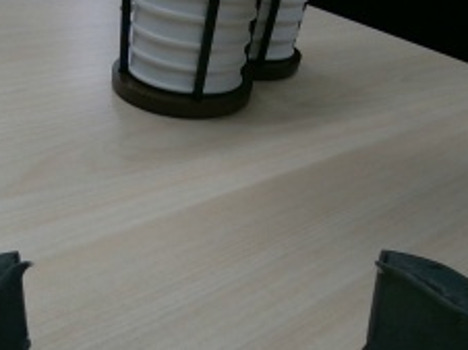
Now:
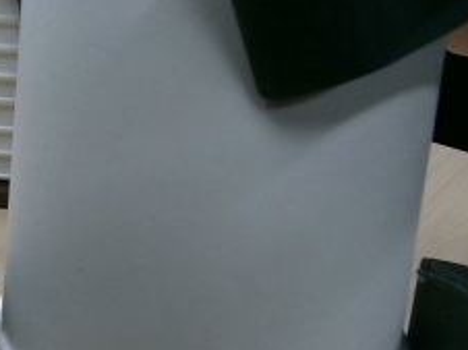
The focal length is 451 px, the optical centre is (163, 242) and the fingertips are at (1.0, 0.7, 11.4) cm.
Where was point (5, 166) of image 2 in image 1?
[176, 79]
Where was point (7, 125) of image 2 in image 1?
[188, 40]
